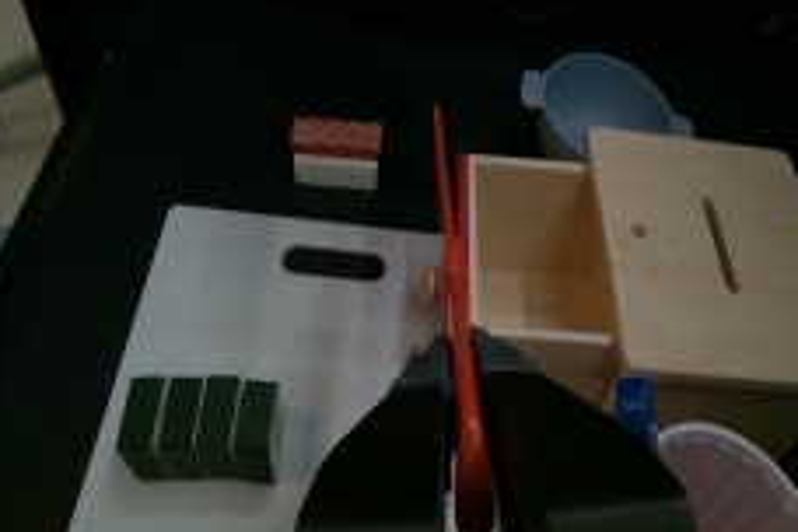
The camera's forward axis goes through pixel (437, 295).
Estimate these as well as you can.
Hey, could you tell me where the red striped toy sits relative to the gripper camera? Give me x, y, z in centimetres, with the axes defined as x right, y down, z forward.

(-7.6, -9.0, 45.0)

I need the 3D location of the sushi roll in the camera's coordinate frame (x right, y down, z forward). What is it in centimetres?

(-13.9, 5.6, 31.6)

